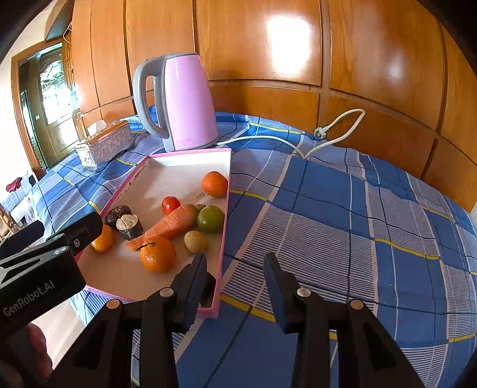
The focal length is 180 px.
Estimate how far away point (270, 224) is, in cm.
23.9
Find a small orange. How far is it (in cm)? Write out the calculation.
Location: (214, 182)
Opposite edges: (204, 176), (226, 192)
Span in the image = √((226 - 204)² + (192 - 176)²) = 27 px
Real span ≈ 3.9 cm
Distance = focal length × real span / span in the image = 180 × 3.9 / 27 = 26.0 cm
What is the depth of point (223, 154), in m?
0.35
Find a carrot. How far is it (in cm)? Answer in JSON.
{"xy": [181, 218], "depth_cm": 21.3}
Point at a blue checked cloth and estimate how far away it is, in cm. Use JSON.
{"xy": [355, 226], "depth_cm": 23.5}
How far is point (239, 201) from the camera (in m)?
0.27
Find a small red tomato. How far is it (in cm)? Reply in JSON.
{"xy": [171, 203], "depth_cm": 23.9}
